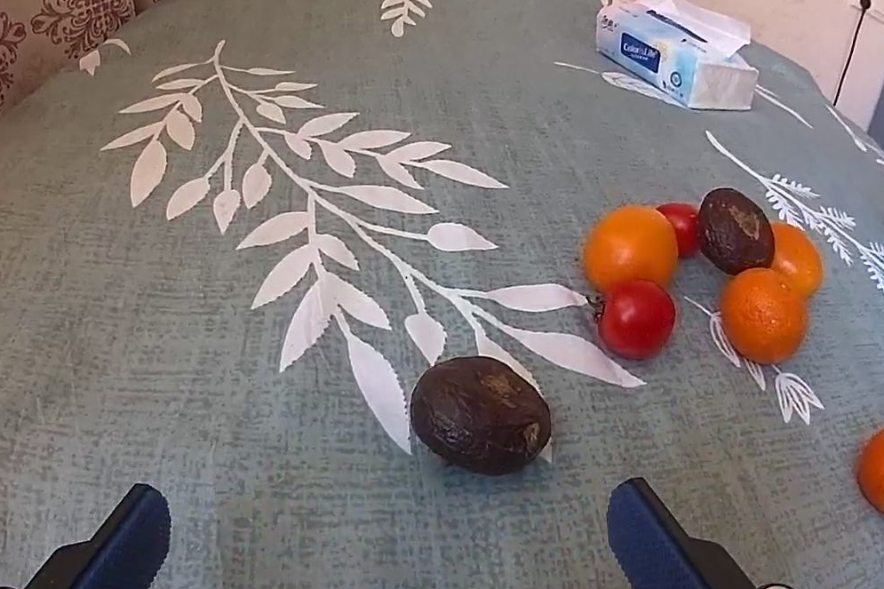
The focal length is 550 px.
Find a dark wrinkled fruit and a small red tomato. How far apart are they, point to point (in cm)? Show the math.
Dark wrinkled fruit: at (480, 416), depth ≈ 13.8 cm
Small red tomato: at (638, 311), depth ≈ 17.6 cm
Difference in the image plane ≈ 6.9 cm
Depth difference = 17.6 - 13.8 = 3.8 cm
Total distance = √(difference in the image plane² + depth difference²) = √(6.9² + 3.8²) = 7.9 cm
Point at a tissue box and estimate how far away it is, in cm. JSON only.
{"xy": [648, 43], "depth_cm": 36.3}
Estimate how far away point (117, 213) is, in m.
0.223
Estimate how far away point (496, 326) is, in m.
0.195
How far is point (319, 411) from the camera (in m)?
0.165
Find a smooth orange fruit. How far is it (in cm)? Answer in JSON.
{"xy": [760, 311], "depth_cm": 17.5}
